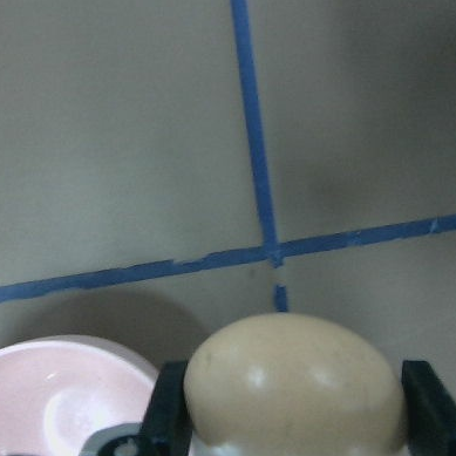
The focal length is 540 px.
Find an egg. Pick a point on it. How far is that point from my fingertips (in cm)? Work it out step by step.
Where the fingertips would meet: at (293, 391), depth: about 16.0 cm
Egg: at (291, 394), depth: about 13.4 cm
Ahead = object depth - fingertip depth = 13.4 - 16.0 = -2.6 cm
Right of the fingertips: about -0.3 cm
Down from the fingertips: about -0.9 cm
Distance = sqrt(ahead^2 + right^2 + down^2) = sqrt((-2.6)^2 + (-0.3)^2 + (-0.9)^2) = 2.8 cm
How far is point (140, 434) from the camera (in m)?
0.116
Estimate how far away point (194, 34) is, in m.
0.335
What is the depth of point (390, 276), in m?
0.348
